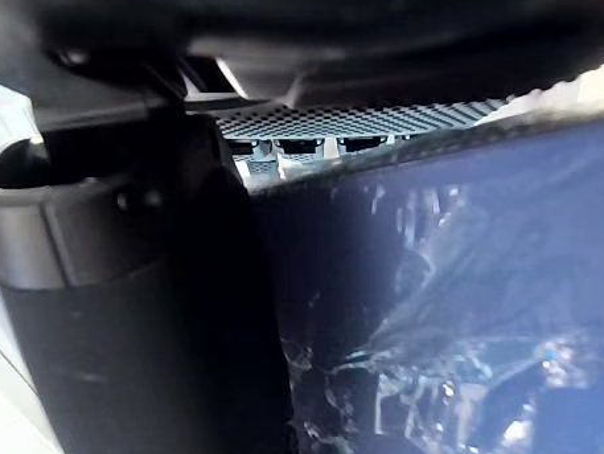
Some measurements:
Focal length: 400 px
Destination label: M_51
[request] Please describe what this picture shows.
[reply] The picture is a blurry close-up of black gripper-like parts next to a blue surface with a shiny, wrinkled, plastic-like appearance, with a patterned black-and-white area behind them.
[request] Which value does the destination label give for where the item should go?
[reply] The destination label gives the value M_51.
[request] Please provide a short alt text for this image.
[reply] A close-up view of dark mechanical parts beside a glossy blue surface.
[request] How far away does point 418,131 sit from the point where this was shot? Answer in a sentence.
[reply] The estimated depth of point 418,131 from the camera is 0.079 metres.
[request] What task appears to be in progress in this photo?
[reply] Possibly handling a shiny blue item
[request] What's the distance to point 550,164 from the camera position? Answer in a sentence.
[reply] The camera is separated from point 550,164 by 0.069 metres.
